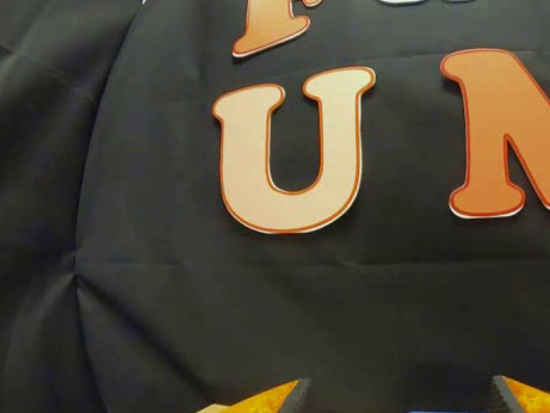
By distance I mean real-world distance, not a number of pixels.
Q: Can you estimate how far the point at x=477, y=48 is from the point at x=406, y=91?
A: Approximately 15.3cm.
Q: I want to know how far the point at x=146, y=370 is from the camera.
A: Approximately 70.3cm.
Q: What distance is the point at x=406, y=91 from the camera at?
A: Approximately 56.2cm.
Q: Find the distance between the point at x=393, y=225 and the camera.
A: Approximately 55.7cm.
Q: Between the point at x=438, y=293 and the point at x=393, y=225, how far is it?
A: Approximately 14.0cm.
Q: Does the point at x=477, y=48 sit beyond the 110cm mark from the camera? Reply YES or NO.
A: NO.
